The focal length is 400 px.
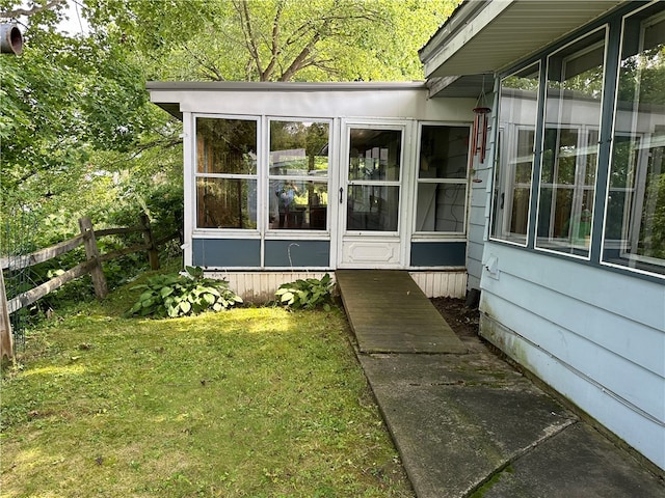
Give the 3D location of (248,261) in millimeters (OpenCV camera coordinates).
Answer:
(-1084, 168, 5219)

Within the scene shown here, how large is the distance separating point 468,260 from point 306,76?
29.0ft

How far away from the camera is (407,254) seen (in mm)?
5441

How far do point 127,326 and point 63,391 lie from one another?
5.10 feet

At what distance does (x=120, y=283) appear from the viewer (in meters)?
6.45

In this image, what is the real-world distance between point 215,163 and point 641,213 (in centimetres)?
439

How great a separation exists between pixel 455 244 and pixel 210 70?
27.7 ft

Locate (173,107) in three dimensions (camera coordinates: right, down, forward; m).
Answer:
(-2.08, -1.85, 5.25)

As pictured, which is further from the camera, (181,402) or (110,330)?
(110,330)

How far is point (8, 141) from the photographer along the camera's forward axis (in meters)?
6.02

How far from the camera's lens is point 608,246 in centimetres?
228

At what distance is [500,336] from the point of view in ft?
11.5

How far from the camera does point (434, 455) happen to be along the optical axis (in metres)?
2.03

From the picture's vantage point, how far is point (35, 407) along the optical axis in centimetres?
260

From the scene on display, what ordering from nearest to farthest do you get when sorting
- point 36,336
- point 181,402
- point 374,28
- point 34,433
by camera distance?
point 34,433
point 181,402
point 36,336
point 374,28

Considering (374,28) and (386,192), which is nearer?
(386,192)

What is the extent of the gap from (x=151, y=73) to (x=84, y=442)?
838 centimetres

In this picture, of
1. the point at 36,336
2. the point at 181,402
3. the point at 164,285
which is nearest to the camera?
the point at 181,402

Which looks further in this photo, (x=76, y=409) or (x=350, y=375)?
(x=350, y=375)

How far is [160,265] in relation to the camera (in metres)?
7.46

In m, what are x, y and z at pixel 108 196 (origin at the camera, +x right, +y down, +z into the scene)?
(-4.77, -1.12, 8.57)

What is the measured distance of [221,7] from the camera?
28.9 feet

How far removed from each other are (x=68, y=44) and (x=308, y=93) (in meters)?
5.02
